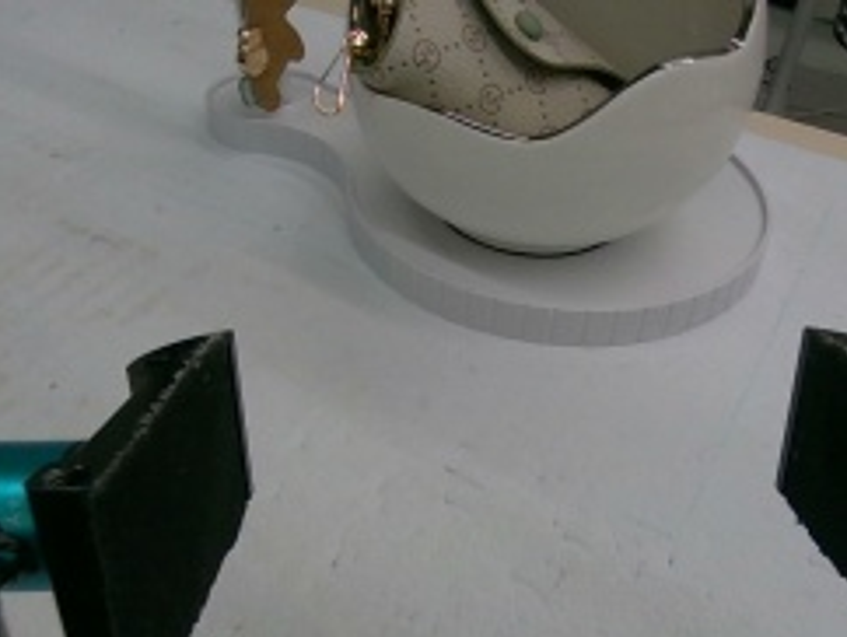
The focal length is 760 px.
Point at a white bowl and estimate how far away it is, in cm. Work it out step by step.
Pixel: (554, 194)
Edge pixels: (412, 194), (765, 40)
Size in the image = √((765 - 412)² + (194 - 40)²) = 385 px
Actual size ≈ 11.3 cm
Distance from the camera = focal length · actual size / size in the image = 760 · 11.3 / 385 = 22.3 cm
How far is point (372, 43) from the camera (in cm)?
22.8
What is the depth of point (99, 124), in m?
0.352
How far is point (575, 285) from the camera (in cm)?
25.9
